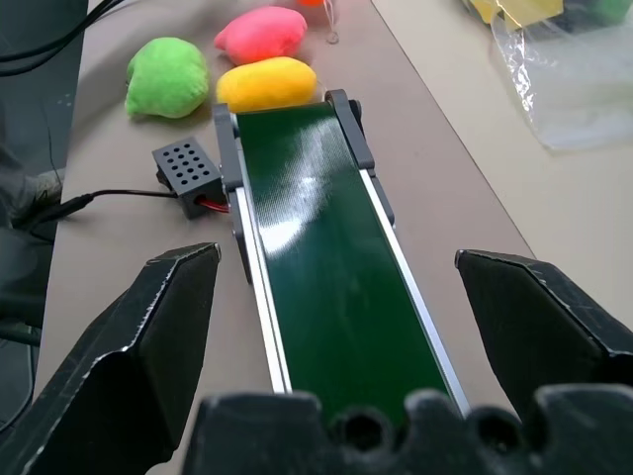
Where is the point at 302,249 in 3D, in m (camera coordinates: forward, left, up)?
(0.231, 0.006, -0.009)

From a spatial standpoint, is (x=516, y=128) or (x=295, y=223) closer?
(x=295, y=223)

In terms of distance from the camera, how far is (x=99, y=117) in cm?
39.1

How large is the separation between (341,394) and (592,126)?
0.399 m

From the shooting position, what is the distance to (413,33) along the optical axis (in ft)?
1.639

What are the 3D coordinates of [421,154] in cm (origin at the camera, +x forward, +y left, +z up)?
(37.4, -10.4, 7.6)

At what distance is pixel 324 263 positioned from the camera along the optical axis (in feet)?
0.740

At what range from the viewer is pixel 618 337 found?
5.9 cm

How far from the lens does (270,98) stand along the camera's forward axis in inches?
14.51

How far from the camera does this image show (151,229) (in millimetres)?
316

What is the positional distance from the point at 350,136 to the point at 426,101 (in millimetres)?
174

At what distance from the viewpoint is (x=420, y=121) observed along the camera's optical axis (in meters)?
0.403

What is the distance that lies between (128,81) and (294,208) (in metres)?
0.270

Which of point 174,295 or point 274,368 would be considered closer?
point 174,295

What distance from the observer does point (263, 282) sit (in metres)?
0.217

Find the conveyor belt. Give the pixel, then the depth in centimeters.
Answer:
[330,287], 21.5 centimeters

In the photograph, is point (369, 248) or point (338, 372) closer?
point (338, 372)

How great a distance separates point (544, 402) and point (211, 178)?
0.954ft
